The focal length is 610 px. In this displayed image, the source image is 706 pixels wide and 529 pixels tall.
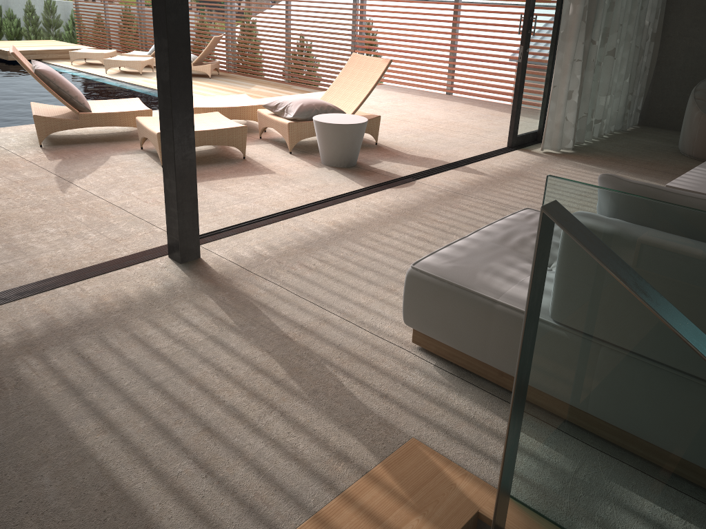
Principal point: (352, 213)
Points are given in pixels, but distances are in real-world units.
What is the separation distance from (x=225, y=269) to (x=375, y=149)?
2.98 m

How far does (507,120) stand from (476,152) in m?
1.93

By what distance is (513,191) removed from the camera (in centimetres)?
469

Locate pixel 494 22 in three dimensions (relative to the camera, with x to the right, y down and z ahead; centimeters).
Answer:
(392, -529, 1685)

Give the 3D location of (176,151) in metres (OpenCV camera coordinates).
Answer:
(-0.87, -0.31, 3.02)

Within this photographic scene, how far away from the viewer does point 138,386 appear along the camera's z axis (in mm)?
2219

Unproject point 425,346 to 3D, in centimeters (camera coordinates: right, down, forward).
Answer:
(30, 55, 250)

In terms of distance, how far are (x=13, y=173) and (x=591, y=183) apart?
4.57 metres

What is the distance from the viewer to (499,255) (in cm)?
249

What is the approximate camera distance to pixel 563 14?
5569 millimetres

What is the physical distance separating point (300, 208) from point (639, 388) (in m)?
2.90

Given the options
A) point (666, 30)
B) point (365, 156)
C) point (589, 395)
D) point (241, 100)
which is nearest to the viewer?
point (589, 395)

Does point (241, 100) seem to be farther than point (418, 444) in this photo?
Yes

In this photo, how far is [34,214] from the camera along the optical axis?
152 inches

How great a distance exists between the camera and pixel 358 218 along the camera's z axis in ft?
13.1

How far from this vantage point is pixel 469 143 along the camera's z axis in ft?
20.7

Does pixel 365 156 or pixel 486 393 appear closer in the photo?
pixel 486 393

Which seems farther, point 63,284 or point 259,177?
point 259,177

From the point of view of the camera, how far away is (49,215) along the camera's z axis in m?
3.86

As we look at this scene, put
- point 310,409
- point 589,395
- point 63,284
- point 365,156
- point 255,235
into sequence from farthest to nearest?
point 365,156 → point 255,235 → point 63,284 → point 310,409 → point 589,395

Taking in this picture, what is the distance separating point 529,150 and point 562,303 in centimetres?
473

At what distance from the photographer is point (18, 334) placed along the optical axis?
251cm

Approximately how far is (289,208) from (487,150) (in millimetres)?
2638
